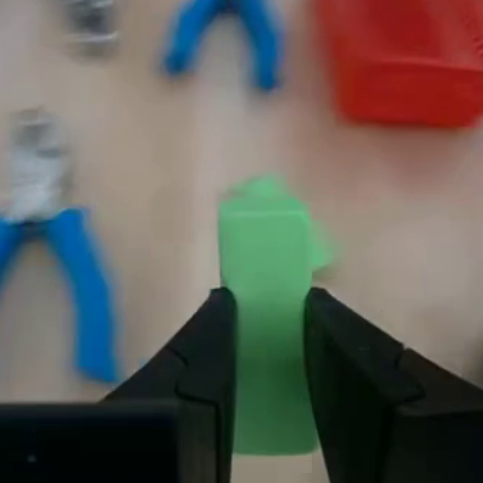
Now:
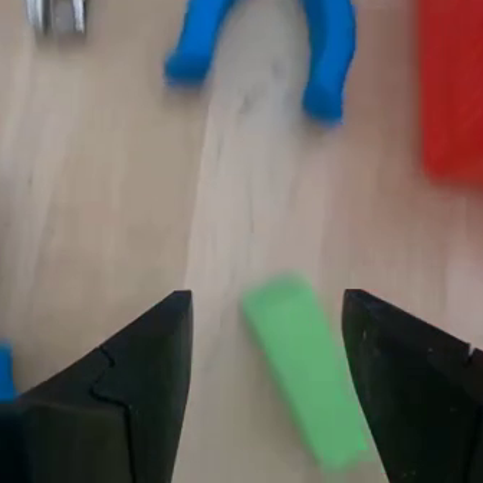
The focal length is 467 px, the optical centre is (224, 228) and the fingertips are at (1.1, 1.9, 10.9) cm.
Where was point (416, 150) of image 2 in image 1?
[335, 103]
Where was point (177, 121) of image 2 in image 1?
[175, 101]
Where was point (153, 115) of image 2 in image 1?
[156, 98]
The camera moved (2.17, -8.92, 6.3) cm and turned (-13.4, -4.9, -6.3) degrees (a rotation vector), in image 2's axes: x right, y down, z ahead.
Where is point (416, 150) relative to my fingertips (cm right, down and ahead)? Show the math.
Same point in image 1: (335, 103)
Lens distortion: small
With the camera's turn undone = (335, 103) rotated by (13.4, 4.9, 6.3) degrees = (413, -12)
Disparity in y = -12 - 150 = -162 px
Pixels from centre = -12 - 228 = -240 px
Depth = (focal length * move down - pixels from centre * move ahead) / disparity = (467 * (-8.92) - (-240) * 6.3) / (-162) = (-4165.64 - (-1512)) / (-162) = -2653.64 / (-162) = 16.4 cm
Right of the camera = (x - centre x) * depth / focal length = (416 - 224) * 16.4 / 467 = 6.7 cm
Down from the camera = (y - centre y) * depth / focal length = (150 - 228) * 16.4 / 467 = -2.7 cm
Offset = (right, down, depth) - fingertips = (6.7, -2.7, 16.4) - (1.1, 1.9, 10.9) = (5.6, -4.6, 5.5) cm
Between the fingers? no
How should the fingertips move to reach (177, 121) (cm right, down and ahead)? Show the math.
Same point in image 1: (175, 101)
Lens distortion: small
With the camera's turn undone = (175, 101) rotated by (13.4, 4.9, 6.3) degrees = (234, -29)
Disparity in y = -29 - 121 = -150 px
Pixels from centre = -29 - 228 = -257 px
Depth = (focal length * move down - pixels from centre * move ahead) / disparity = (467 * (-8.92) - (-257) * 6.3) / (-150) = (-4165.64 - (-1619.1)) / (-150) = -2546.54 / (-150) = 17.0 cm
Right of the camera = (x - centre x) * depth / focal length = (177 - 224) * 17.0 / 467 = -1.7 cm
Down from the camera = (y - centre y) * depth / focal length = (121 - 228) * 17.0 / 467 = -3.9 cm
Offset = (right, down, depth) - fingertips = (-1.7, -3.9, 17.0) - (1.1, 1.9, 10.9) = (-2.8, -5.8, 6.1) cm
Between the fingers? no
